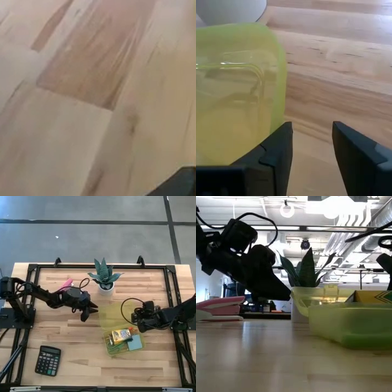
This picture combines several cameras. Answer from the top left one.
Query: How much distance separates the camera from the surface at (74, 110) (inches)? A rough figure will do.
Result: Maybe 8 inches.
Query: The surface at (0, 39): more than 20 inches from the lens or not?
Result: no
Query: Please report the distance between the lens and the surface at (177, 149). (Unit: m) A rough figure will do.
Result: The camera is 0.19 meters from the surface at (177, 149).
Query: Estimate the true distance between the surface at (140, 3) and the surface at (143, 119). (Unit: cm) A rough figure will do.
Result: I get 10 centimeters.
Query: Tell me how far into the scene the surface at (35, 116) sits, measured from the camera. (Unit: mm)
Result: Estimated at 194 millimeters.
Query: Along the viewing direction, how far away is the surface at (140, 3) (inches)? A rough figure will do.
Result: It's roughly 10 inches from the lens.
